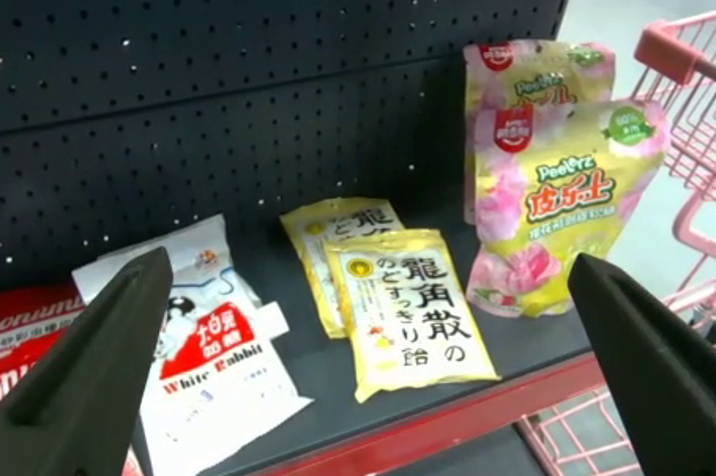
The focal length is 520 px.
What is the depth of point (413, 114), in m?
0.576
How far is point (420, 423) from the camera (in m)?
0.450
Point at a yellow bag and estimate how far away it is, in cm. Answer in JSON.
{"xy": [404, 308], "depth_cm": 49.2}
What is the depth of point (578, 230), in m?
0.472
